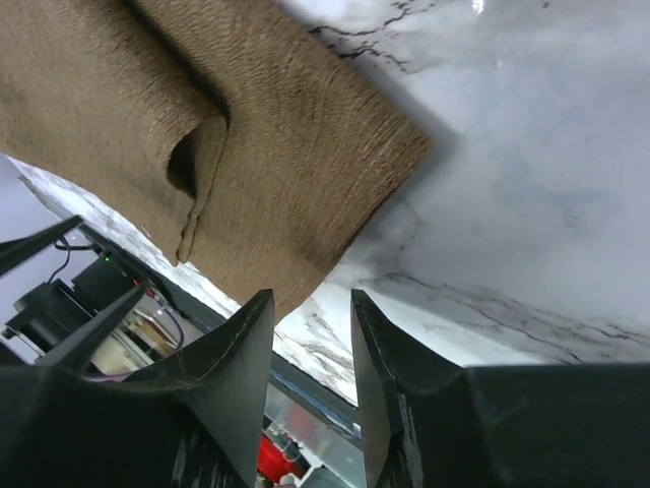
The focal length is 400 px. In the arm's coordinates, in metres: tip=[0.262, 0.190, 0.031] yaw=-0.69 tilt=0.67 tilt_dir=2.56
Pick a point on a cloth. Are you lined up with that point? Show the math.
Cloth: at (201, 114)
Where the gripper would land if it went straight down: (330, 278)
Offset right in the image ~ -0.040 m
Offset up in the image ~ 0.062 m
Image right, in the arm's axes = (cos(yaw), sin(yaw)) = (cos(-0.69), sin(-0.69)) = (0.771, -0.637)
Image up, in the arm's axes = (-sin(yaw), cos(yaw)) = (0.637, 0.771)
Move = offset right * image right + offset up * image up = -0.040 * (0.771, -0.637) + 0.062 * (0.637, 0.771) = (0.009, 0.073) m
New position = tip + move = (0.262, 0.190) + (0.009, 0.073) = (0.271, 0.263) m
Distance to move = sqrt(0.009**2 + 0.073**2) = 0.074 m
Lined up (within 0.02 m)? 0.074 >= 0.02, so no
